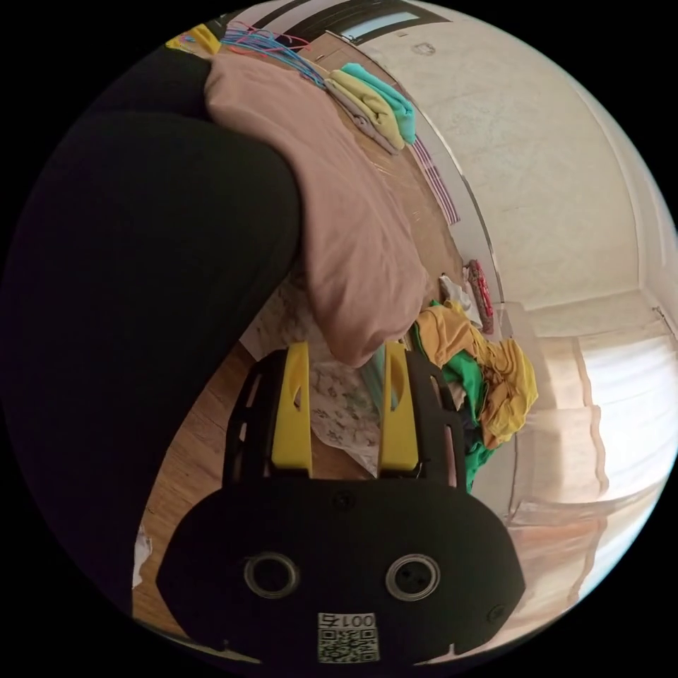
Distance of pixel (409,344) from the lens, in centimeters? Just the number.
24.9
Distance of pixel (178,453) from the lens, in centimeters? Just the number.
37.8
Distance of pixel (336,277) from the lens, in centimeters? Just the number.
14.1
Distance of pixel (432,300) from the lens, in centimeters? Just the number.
38.2
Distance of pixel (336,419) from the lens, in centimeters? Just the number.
36.6
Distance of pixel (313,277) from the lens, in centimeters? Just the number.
13.3
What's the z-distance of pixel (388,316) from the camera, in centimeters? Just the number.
17.8
